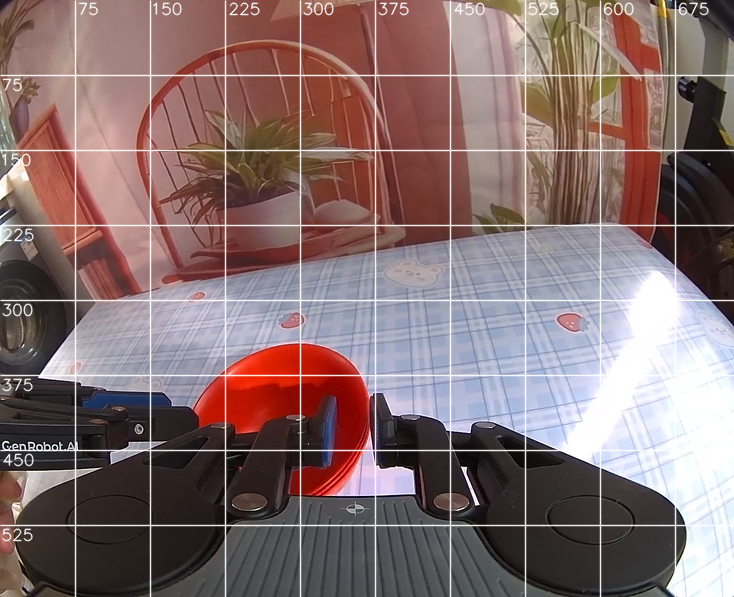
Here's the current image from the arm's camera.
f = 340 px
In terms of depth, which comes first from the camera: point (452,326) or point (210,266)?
Point (452,326)
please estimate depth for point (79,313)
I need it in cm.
~122.8 cm
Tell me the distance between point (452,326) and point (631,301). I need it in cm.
~19.9 cm
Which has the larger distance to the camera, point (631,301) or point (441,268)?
Point (441,268)
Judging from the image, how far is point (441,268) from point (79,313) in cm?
~160.6 cm
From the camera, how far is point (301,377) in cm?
~19.4 cm
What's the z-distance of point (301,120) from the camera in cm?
~43.0 cm
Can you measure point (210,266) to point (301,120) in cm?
~31.9 cm
